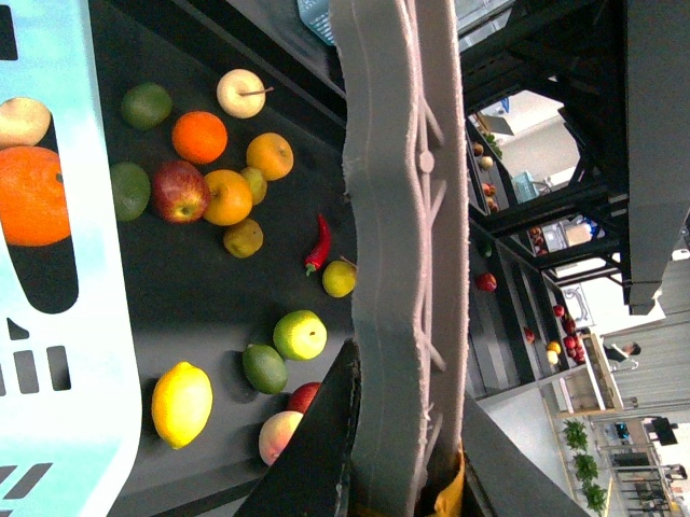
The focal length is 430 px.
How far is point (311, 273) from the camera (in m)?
0.809
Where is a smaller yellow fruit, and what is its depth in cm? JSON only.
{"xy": [243, 239], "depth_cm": 64.2}
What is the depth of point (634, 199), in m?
0.695
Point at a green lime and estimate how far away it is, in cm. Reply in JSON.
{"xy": [130, 182], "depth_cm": 50.4}
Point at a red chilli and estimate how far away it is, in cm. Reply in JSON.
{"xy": [317, 257], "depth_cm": 80.7}
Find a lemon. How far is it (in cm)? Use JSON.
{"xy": [183, 393], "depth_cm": 47.4}
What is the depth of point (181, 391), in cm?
47.4
